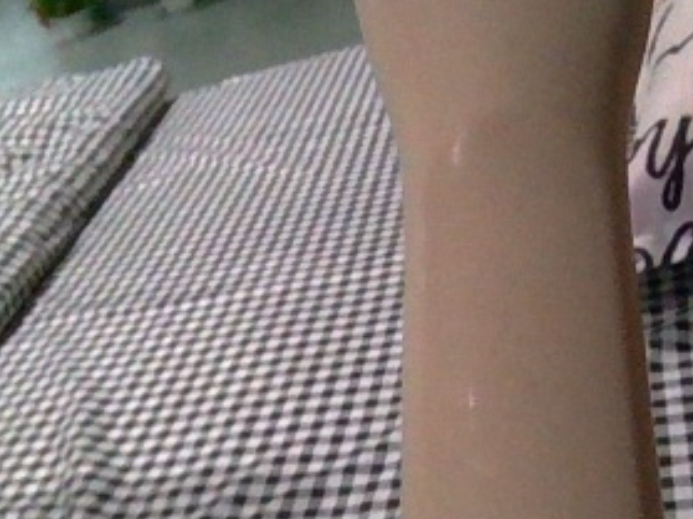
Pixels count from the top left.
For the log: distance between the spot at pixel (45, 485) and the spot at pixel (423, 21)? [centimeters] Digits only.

79

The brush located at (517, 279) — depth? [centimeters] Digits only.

9

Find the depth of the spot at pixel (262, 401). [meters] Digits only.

0.84

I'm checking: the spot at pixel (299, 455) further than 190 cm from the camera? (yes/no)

No.

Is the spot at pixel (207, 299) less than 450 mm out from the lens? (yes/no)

No.

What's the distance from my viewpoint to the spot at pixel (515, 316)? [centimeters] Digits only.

9

